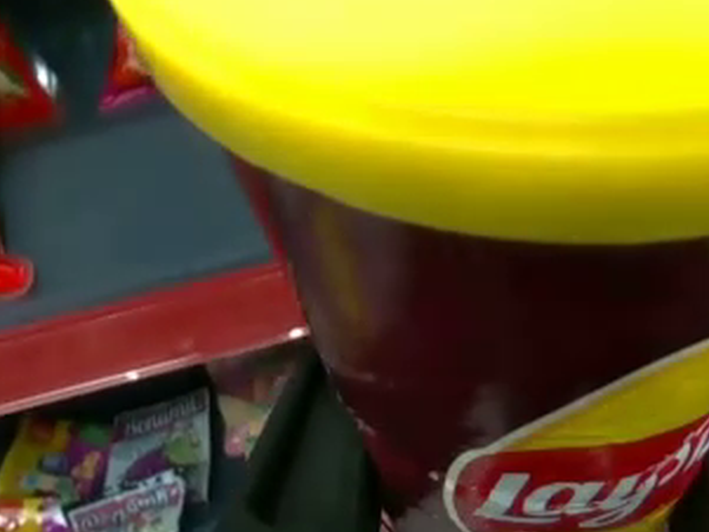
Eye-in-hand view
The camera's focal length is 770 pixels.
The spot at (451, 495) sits 8 cm from the camera.
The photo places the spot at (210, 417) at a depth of 82 cm.
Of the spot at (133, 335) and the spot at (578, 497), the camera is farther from the spot at (133, 335).
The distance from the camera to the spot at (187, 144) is 46 cm.
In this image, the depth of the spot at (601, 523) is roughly 8 cm.
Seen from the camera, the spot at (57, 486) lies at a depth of 80 cm.
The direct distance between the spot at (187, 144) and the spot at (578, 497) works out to 41 cm.
